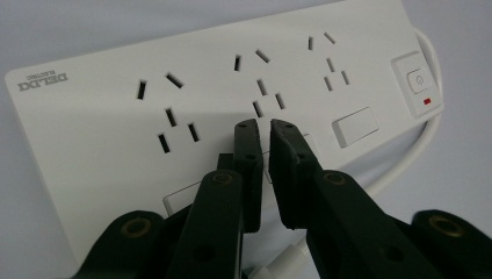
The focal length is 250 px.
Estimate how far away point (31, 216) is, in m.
0.103
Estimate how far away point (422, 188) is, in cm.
17.4
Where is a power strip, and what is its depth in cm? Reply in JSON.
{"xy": [130, 111], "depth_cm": 9.8}
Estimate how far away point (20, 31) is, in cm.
11.1
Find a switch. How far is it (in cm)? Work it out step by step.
Location: (353, 127)
Opposite edges: (349, 116), (360, 138)
Apparent size = √((360 - 349)² + (138 - 116)²) = 25 px
Physical size ≈ 1.4 cm
Distance from the camera = focal length · physical size / apparent size = 250 · 1.4 / 25 = 14.0 cm
